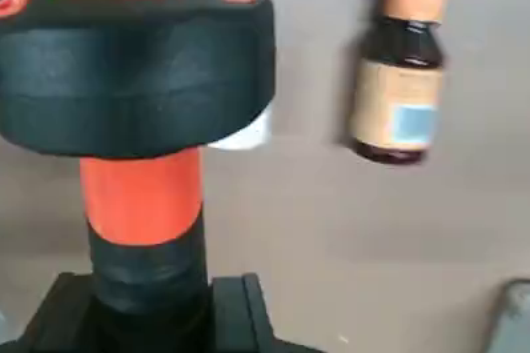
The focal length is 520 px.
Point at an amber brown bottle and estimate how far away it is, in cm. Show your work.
Location: (401, 72)
Opposite edges: (359, 69), (441, 81)
Size in pixels = √((441 − 359)² + (81 − 69)²) = 83 px
Real size ≈ 4.5 cm
Distance = focal length × real size ÷ size in pixels = 520 × 4.5 ÷ 83 = 28.2 cm
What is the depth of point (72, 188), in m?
0.354
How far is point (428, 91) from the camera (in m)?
0.286
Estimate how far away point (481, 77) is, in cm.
32.0
